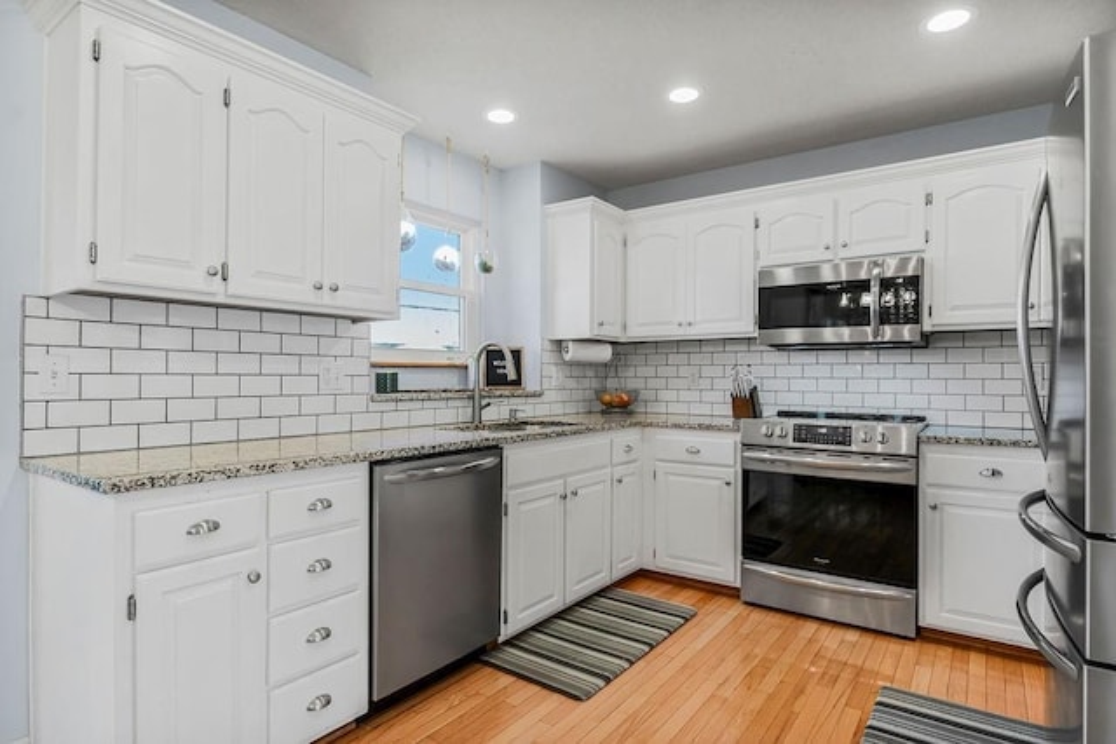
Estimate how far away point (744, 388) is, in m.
3.70
